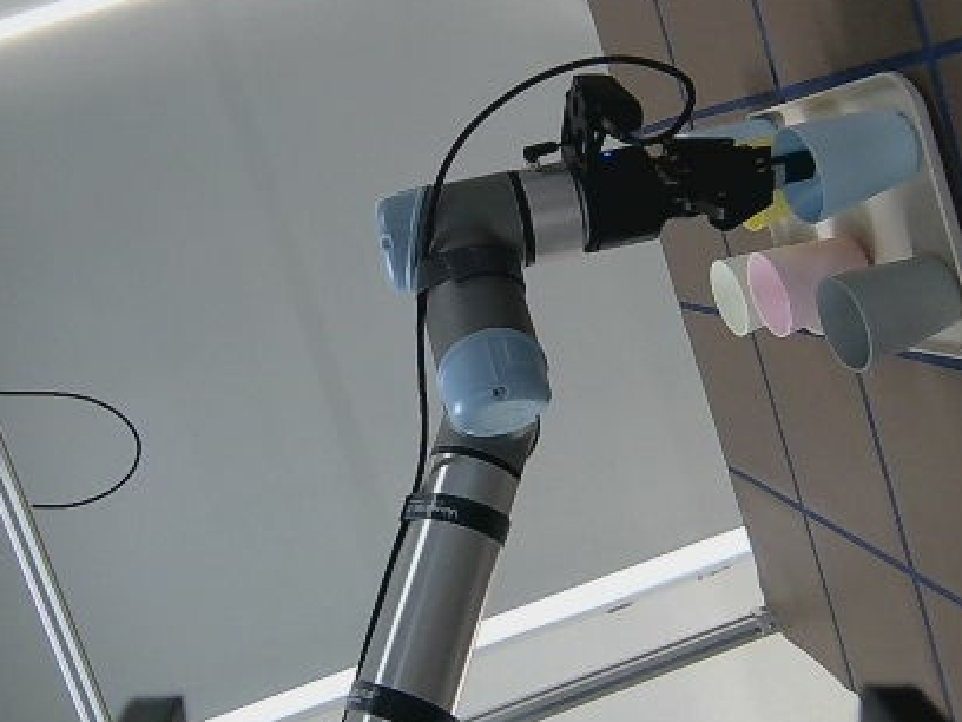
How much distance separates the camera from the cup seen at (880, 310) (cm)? Roughly 79.5 cm.
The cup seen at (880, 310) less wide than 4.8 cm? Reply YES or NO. NO
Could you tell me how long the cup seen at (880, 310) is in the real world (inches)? Around 3.9 in long.
